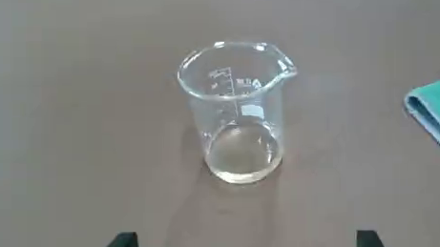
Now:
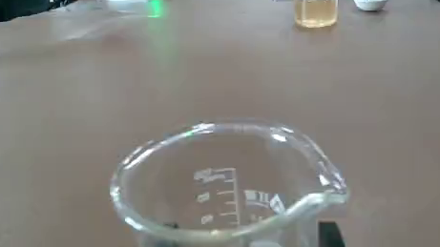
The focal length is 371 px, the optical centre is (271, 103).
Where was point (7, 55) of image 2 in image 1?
out of view
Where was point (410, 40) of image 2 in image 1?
out of view
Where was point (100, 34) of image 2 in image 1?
out of view
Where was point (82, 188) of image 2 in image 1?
[123, 85]
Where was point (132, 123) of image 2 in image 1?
[140, 34]
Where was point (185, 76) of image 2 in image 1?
out of view
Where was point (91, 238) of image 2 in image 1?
[145, 115]
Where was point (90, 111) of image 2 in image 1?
[99, 26]
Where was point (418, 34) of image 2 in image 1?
out of view
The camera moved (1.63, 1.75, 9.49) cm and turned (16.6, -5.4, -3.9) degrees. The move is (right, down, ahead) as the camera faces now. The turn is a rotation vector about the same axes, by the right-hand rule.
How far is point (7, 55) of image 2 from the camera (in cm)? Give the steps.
Match in image 1: out of view, so can't triangulate
Depth ~ 51.3 cm
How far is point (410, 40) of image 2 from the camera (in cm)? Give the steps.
Match in image 1: out of view, so can't triangulate
Depth ~ 49.9 cm
